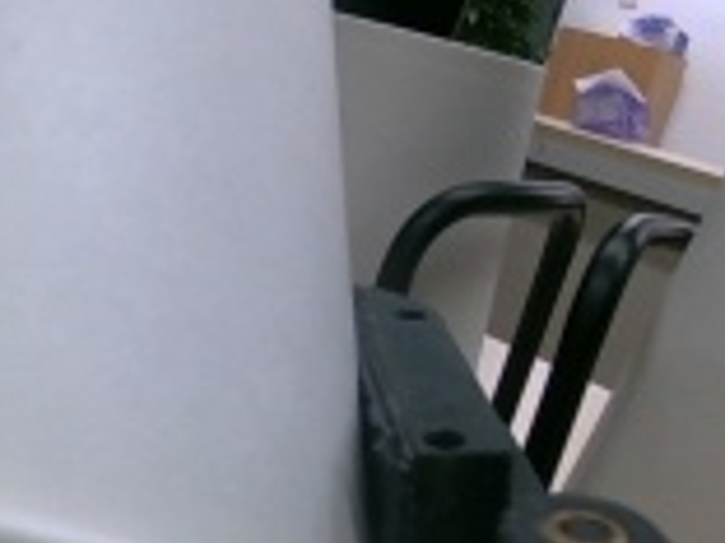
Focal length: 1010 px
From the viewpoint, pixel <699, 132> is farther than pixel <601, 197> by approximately 44.9 centimeters.
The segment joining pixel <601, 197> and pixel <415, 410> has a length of 165.7 centimeters.
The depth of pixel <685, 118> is 214.8 centimeters.
